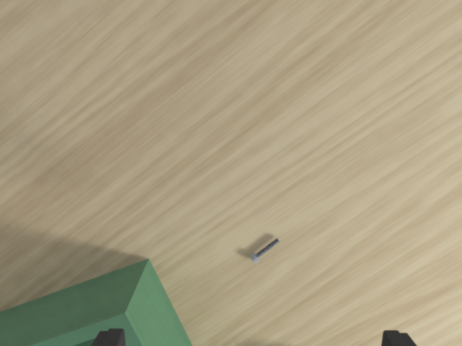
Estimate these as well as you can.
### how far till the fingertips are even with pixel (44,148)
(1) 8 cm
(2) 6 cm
1

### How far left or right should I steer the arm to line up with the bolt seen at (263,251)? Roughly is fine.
Right: 1 cm

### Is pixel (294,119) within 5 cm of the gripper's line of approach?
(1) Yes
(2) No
2

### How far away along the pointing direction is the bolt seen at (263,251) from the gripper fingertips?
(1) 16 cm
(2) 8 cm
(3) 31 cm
2

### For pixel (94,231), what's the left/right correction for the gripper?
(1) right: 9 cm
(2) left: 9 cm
2

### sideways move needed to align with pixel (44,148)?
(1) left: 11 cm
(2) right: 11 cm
1

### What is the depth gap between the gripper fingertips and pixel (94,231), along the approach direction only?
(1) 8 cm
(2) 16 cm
1

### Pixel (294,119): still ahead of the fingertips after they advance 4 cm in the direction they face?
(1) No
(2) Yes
2

